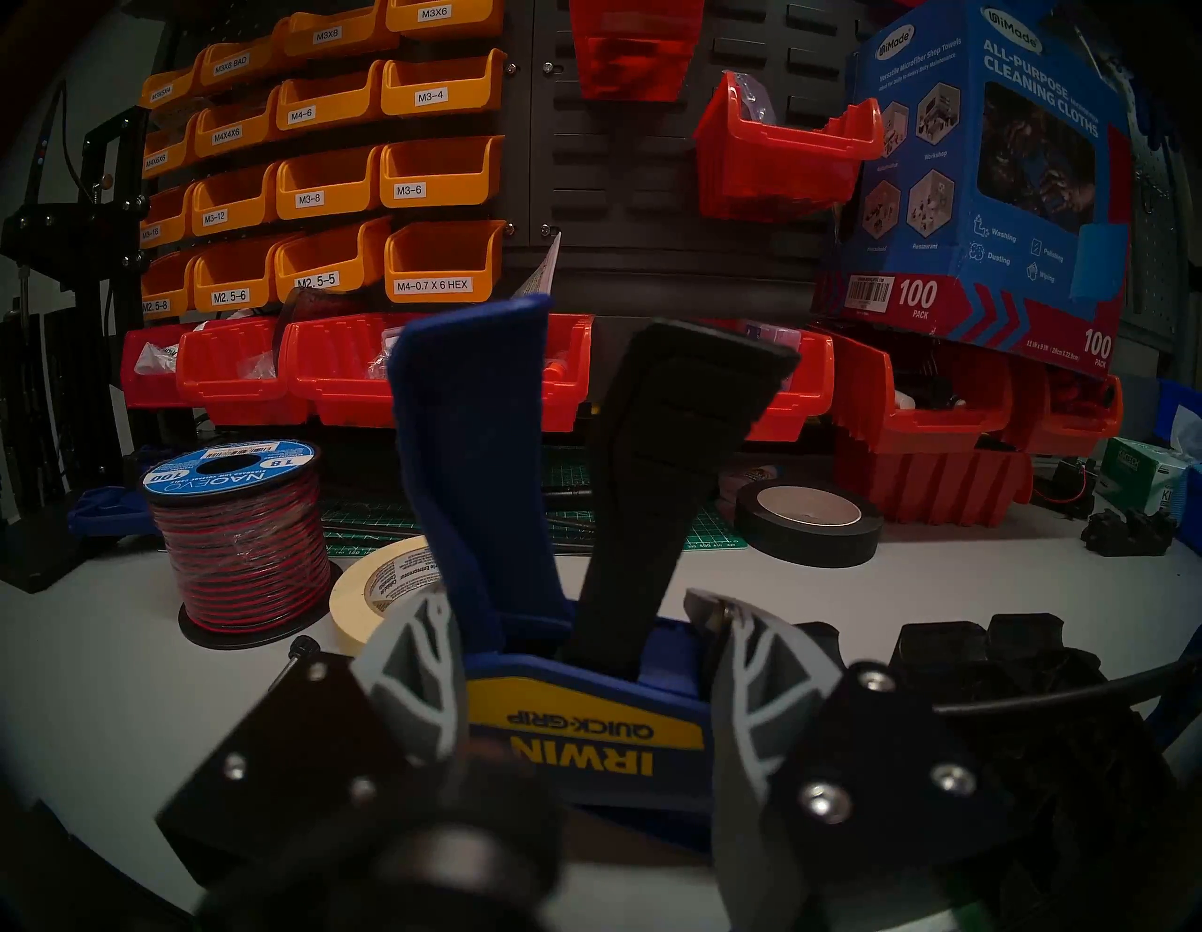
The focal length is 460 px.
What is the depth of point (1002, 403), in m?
0.279
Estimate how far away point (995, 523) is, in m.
0.368
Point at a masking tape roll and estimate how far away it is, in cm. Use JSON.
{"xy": [381, 577], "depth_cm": 24.6}
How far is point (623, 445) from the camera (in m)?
0.085
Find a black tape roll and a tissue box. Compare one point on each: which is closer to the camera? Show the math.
Black tape roll: at (807, 522), depth ≈ 32.3 cm
Tissue box: at (982, 234), depth ≈ 22.4 cm
Comparison: 22.4 < 32.3
Answer: tissue box
